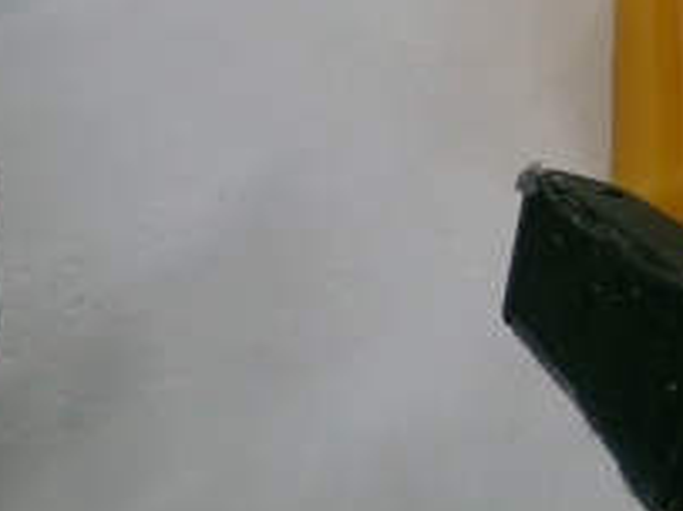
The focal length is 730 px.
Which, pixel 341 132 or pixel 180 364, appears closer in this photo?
pixel 180 364

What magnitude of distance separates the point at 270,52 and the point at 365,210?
50 mm

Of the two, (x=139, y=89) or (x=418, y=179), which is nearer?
(x=139, y=89)

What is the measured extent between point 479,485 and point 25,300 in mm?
99

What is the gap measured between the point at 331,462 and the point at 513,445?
4.2 cm

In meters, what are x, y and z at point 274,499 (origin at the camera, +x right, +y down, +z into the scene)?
(-0.013, 0.046, 0.138)

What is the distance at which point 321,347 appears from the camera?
15.6 cm

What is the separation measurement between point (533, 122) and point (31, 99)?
13.6 centimetres

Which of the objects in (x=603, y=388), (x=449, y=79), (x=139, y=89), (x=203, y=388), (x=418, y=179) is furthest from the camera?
(x=449, y=79)

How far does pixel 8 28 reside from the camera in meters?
0.160

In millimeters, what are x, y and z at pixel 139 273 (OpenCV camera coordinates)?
(-42, 4, 147)

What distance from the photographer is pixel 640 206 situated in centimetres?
10.0

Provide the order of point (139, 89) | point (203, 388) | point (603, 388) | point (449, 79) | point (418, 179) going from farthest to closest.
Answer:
1. point (449, 79)
2. point (418, 179)
3. point (139, 89)
4. point (203, 388)
5. point (603, 388)

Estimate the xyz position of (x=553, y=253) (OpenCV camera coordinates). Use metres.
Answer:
(0.027, 0.000, 0.101)

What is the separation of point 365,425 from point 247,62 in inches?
3.70

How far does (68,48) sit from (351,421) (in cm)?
10.7

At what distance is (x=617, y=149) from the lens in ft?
0.723

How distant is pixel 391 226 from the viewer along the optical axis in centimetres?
17.8

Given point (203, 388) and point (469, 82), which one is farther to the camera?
point (469, 82)

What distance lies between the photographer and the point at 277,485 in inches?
5.49

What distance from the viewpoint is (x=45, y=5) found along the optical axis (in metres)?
0.167

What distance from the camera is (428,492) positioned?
152 mm

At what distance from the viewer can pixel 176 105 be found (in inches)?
6.67
